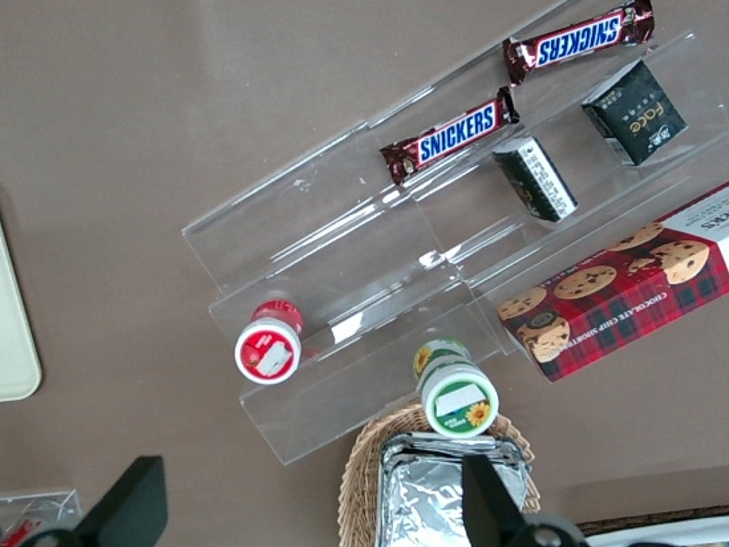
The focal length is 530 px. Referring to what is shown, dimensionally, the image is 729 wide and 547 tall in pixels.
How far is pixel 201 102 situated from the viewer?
543 millimetres

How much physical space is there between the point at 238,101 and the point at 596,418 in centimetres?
54.7

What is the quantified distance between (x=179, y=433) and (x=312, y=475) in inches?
6.63

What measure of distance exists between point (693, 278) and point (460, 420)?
194 millimetres

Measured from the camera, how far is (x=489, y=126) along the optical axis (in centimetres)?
49.1

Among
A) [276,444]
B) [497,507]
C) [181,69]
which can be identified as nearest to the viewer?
[497,507]

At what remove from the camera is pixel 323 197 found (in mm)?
564

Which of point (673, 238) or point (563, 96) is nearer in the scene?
point (673, 238)

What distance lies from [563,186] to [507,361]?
0.246m

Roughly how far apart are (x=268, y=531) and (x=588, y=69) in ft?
2.109

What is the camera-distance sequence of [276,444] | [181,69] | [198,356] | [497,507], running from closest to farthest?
[497,507]
[276,444]
[181,69]
[198,356]

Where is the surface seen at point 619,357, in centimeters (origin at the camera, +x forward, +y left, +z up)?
(62.0, -29.6, -9.8)

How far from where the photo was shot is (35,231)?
1.850 ft

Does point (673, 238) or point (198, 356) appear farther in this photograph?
point (198, 356)

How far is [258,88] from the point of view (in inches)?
21.37

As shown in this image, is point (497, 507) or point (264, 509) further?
point (264, 509)

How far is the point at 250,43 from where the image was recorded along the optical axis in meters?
0.534

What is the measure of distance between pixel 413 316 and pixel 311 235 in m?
0.144

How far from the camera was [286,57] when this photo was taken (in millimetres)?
538

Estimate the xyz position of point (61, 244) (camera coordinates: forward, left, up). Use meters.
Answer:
(0.568, 0.328, 0.031)

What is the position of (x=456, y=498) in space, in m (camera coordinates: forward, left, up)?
(0.571, -0.099, -0.244)

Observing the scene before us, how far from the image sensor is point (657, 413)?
0.640 meters

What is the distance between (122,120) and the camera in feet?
1.778
